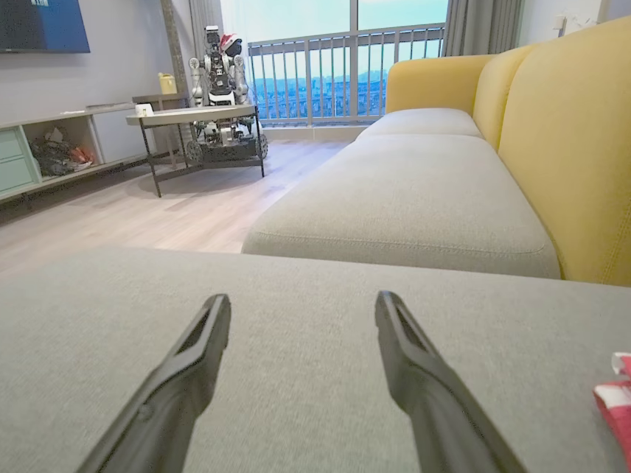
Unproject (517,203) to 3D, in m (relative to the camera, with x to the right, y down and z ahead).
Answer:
(0.405, -0.064, 0.756)

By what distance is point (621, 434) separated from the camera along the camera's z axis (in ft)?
0.62

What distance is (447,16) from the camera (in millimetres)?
3338

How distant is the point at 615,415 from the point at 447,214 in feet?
1.65

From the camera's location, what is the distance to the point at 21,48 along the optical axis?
2.22 meters

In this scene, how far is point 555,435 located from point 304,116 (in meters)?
4.34

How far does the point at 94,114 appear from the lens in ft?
7.89

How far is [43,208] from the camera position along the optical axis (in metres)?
2.18

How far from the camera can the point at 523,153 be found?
1012mm

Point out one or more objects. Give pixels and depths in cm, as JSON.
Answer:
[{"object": "coffee table", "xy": [192, 118], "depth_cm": 210.0}]

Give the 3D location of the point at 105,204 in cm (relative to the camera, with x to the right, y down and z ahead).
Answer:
(-127.6, -19.6, 217.0)

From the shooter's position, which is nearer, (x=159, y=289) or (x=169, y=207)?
(x=159, y=289)

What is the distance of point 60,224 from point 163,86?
171.5 centimetres

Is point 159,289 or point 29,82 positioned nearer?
point 159,289

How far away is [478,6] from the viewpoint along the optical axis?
3.23 meters

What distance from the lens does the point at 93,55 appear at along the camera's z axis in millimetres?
2797

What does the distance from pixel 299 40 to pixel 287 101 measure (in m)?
0.61

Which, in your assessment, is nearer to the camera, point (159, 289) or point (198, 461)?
point (198, 461)
